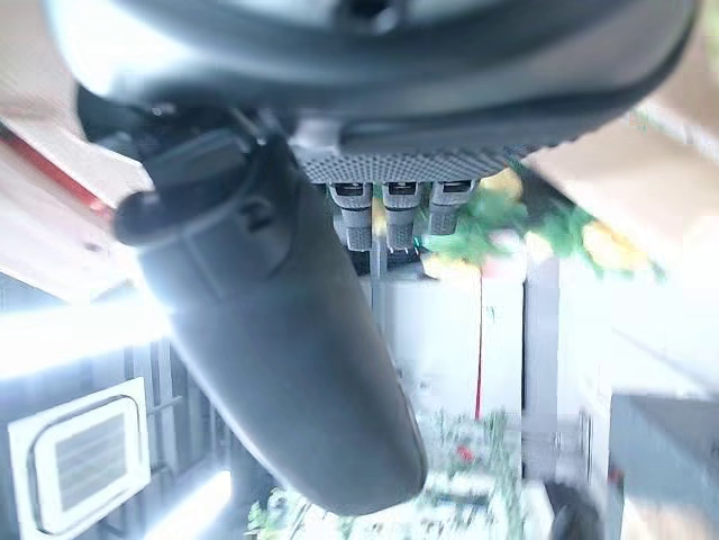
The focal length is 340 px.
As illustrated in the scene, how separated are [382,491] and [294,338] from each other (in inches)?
2.01

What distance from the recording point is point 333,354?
0.067 m

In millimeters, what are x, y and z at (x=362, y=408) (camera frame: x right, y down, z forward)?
(1, 28, 74)

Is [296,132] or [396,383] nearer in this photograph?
[296,132]

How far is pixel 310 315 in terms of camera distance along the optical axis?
62 mm

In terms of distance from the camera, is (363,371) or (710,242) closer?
(363,371)

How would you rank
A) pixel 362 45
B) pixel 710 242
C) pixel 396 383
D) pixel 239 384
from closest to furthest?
pixel 362 45
pixel 239 384
pixel 396 383
pixel 710 242

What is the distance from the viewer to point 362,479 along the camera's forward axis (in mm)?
81

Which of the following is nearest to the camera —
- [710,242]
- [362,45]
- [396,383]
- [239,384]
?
[362,45]

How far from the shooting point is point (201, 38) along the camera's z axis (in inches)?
1.59

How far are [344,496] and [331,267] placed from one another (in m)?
0.057

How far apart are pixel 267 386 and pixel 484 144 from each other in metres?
0.059

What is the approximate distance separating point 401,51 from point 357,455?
77 millimetres

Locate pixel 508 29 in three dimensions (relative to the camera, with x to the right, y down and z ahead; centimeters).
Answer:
(1.8, -3.0, 4.1)

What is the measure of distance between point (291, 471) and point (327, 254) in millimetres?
50

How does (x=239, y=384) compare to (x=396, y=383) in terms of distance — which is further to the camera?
(x=396, y=383)

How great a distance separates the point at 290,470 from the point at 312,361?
0.098 feet

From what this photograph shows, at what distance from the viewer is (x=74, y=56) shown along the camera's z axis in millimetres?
44

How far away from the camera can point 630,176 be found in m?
0.198

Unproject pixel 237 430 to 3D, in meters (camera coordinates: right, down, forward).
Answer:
(-0.025, 0.031, 0.070)

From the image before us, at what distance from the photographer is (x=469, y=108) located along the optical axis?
51mm

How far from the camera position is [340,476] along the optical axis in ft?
0.258

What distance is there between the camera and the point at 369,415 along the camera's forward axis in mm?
75
